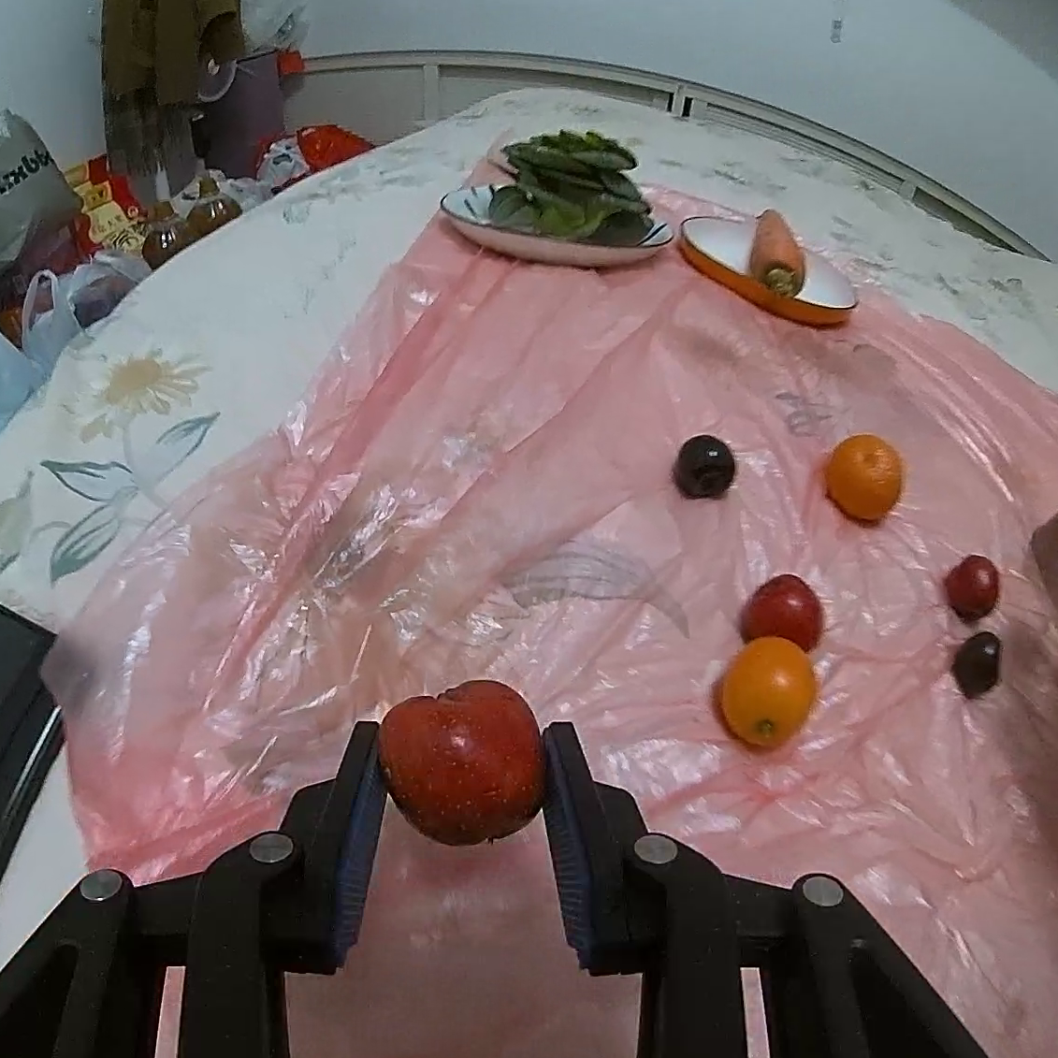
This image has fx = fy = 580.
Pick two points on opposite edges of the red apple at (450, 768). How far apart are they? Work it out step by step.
Real span: about 3.0 cm
Edges: (385, 785), (542, 746)
Span in the image = sqrt((542 - 385)^2 + (785 - 746)^2) = 162 px
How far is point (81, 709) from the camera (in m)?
0.150
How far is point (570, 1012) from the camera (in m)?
0.123
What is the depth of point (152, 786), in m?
0.148
